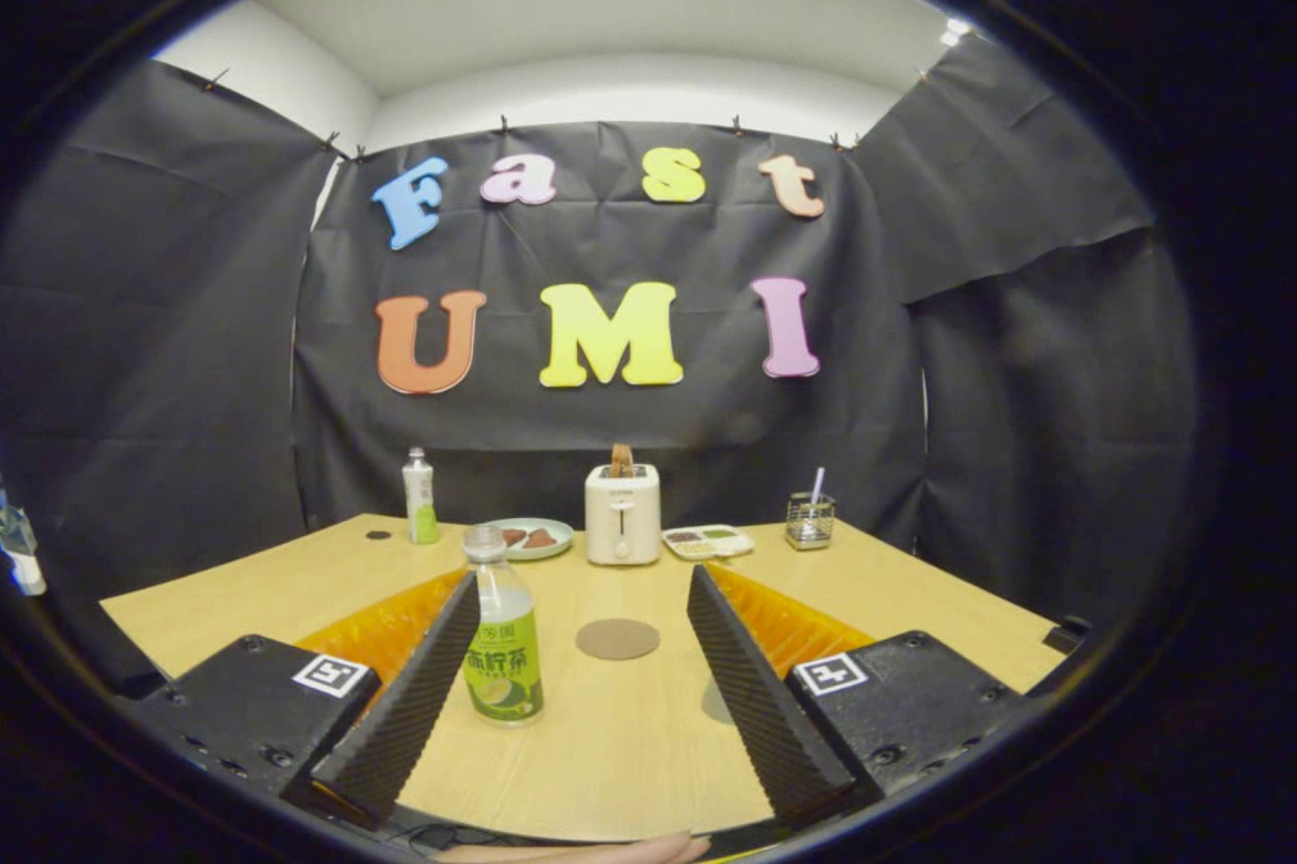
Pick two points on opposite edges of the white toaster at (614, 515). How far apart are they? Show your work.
Actual size: about 12.3 cm
Endpoints: (585, 515), (660, 515)
Size in pixels = 660 - 585 = 75 px
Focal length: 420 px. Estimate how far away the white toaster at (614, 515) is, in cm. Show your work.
Depth = focal length * actual size / size in pixels = 420 * 12.3 / 75 = 68.9 cm
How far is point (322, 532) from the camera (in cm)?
73.1
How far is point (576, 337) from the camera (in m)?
0.998
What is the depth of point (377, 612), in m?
0.102
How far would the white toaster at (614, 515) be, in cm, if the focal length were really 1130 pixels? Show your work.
Depth = focal length * actual size / size in pixels = 1130 * 12.3 / 75 = 185.3 cm
